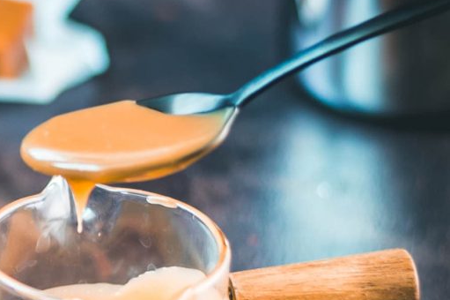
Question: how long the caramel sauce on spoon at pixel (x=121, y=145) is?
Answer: My estimate is 4.8 cm.

